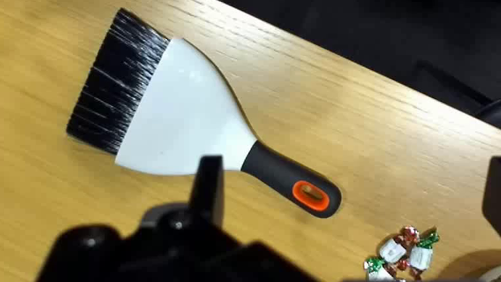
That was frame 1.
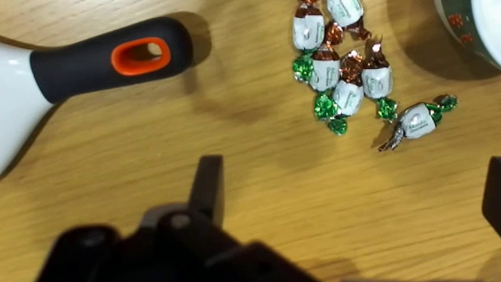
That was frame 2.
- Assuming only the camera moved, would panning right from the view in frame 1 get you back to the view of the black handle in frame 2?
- Yes
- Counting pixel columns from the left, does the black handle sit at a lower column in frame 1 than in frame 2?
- No
